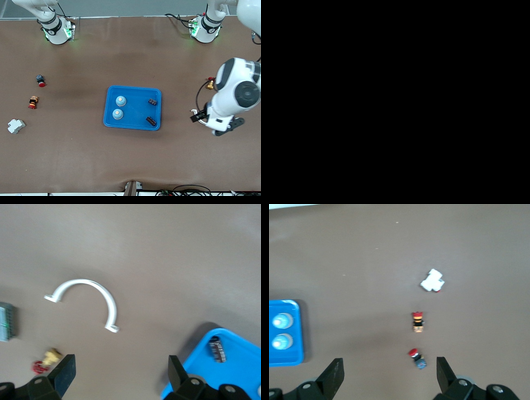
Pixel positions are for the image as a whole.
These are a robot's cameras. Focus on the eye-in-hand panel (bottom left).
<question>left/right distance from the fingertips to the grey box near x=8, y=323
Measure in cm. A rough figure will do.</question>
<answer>left 32 centimeters</answer>
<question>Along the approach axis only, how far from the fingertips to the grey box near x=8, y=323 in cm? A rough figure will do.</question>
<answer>around 26 centimeters</answer>
